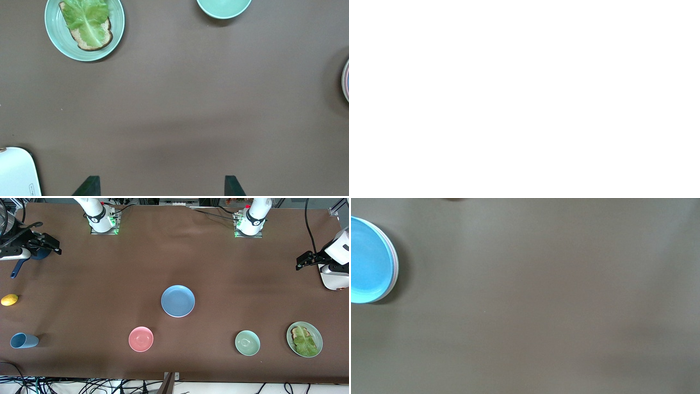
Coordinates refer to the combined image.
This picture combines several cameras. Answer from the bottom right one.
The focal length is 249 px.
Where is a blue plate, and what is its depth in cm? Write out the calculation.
Pixel: (369, 260)
Opposite edges: (373, 224), (373, 301)
Apparent size = 301 − 224 = 77 px
True size ≈ 17.8 cm
Depth = focal length × true size ÷ apparent size = 249 × 17.8 ÷ 77 = 57.6 cm
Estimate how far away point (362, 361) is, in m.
0.665
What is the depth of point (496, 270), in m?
0.595
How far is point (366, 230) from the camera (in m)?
0.571
